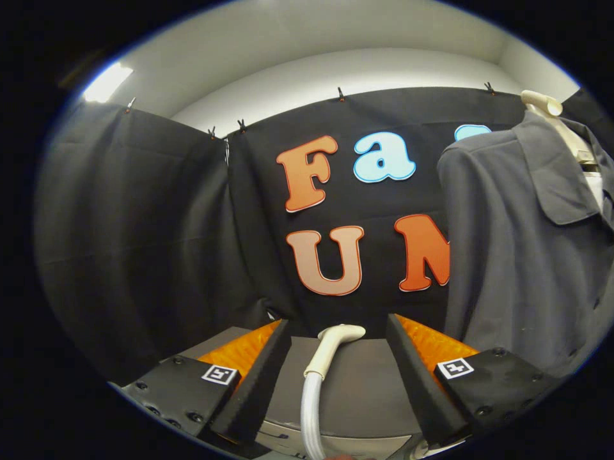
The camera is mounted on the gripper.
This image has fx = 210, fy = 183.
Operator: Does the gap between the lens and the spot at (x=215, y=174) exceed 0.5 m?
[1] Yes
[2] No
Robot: 1
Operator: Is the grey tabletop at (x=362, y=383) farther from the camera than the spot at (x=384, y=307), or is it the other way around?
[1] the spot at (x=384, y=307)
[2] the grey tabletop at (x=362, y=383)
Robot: 1
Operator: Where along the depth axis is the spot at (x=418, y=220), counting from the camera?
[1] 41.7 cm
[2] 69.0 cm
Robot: 2
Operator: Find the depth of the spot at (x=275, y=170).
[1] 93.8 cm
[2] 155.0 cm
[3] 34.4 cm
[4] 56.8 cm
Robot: 1
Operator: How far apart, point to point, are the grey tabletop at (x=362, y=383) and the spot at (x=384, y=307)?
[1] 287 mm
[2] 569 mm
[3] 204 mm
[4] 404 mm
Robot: 2
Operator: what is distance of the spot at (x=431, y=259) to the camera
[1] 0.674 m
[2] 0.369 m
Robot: 1
